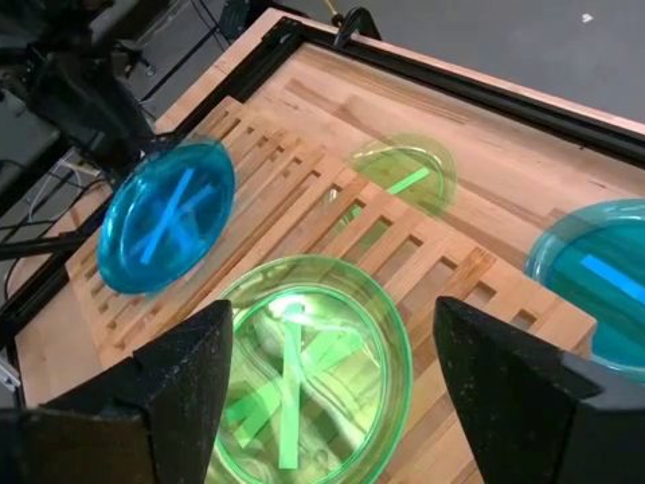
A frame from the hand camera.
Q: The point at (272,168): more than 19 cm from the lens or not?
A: yes
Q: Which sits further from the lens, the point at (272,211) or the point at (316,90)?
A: the point at (316,90)
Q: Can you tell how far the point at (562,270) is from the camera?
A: around 40.2 cm
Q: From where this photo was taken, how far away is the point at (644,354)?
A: around 34.7 cm
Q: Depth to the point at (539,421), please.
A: around 6.9 cm
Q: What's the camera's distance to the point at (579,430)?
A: around 6.1 cm
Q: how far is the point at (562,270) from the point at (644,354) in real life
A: around 8.7 cm
